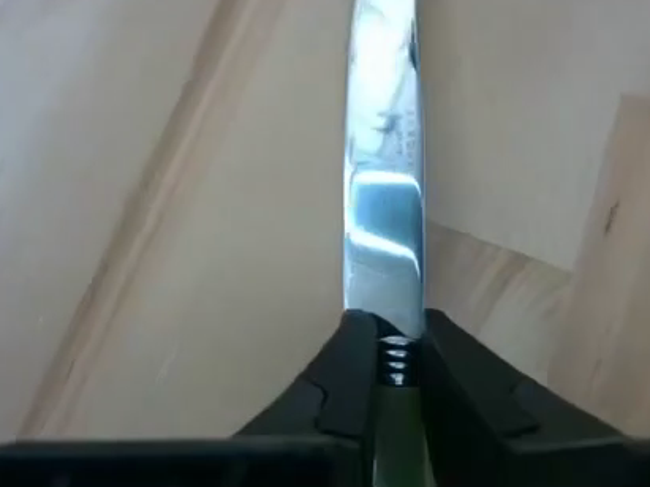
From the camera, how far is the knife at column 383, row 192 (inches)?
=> 3.6 in
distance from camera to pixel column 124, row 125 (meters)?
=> 0.104 m
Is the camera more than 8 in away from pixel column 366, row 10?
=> no
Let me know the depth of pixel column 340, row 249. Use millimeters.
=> 93 mm
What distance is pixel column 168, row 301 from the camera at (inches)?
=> 3.8 in
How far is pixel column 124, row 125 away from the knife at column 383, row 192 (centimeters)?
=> 5.4 cm
